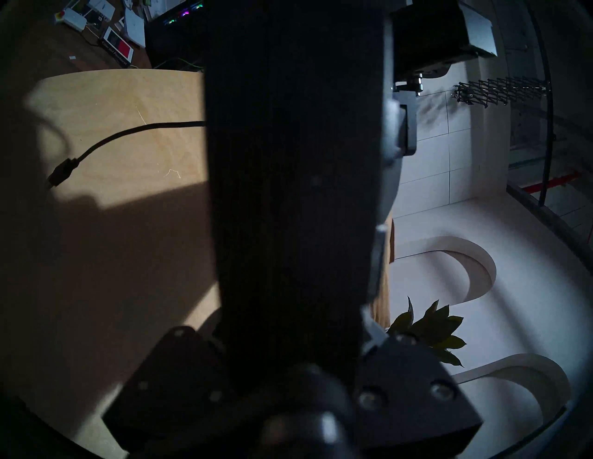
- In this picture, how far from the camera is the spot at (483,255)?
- 71in.
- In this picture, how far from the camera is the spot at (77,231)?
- 7in.
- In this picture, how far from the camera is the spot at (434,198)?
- 91in.
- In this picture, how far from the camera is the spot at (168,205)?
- 12in.
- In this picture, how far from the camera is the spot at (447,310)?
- 46in.
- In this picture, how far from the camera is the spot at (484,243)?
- 72in.
